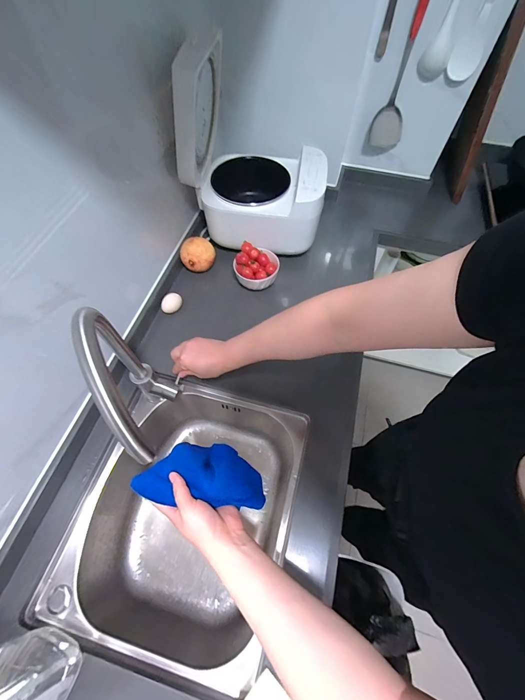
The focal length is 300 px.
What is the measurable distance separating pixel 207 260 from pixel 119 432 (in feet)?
1.88

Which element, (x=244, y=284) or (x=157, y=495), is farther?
(x=244, y=284)

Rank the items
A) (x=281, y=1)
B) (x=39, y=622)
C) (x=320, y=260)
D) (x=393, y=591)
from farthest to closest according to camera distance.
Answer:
(x=320, y=260), (x=281, y=1), (x=393, y=591), (x=39, y=622)

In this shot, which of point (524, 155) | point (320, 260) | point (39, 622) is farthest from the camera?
point (320, 260)

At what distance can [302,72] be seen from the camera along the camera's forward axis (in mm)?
825

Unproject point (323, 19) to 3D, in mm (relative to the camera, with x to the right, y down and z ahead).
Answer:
(141, -766, 695)

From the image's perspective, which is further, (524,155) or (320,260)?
(320,260)

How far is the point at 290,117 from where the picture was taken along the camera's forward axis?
0.93 m

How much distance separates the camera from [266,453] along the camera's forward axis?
2.568 feet

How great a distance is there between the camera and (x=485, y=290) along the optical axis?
26.7cm

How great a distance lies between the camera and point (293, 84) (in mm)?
857

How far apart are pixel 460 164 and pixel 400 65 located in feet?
1.02

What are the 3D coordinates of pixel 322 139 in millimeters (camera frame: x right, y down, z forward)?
(195, -687, 982)

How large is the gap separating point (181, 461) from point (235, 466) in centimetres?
8.2

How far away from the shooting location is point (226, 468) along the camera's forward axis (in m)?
0.45

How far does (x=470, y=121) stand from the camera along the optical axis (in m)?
0.79

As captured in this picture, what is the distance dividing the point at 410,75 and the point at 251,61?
1.399 ft

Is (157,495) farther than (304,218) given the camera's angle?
No

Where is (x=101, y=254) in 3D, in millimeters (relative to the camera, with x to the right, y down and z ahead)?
(-409, -241, 762)

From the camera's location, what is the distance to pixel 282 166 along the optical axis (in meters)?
0.81

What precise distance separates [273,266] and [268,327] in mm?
329

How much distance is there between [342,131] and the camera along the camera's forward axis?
942mm

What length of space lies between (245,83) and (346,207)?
48.5 cm
